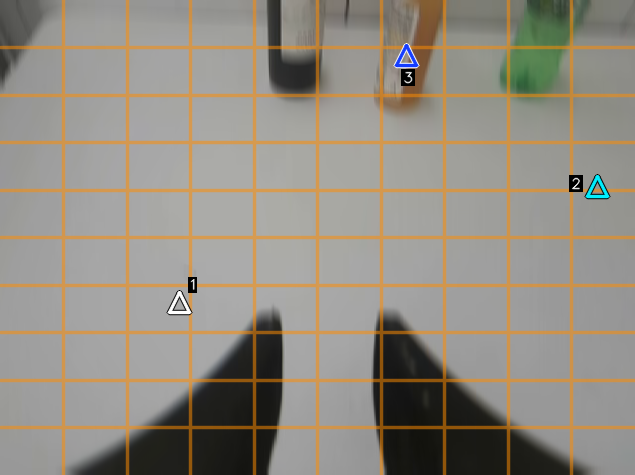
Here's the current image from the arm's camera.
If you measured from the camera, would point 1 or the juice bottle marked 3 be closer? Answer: Point 1
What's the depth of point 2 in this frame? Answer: 47.7 cm
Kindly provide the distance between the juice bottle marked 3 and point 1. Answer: 31.6 cm
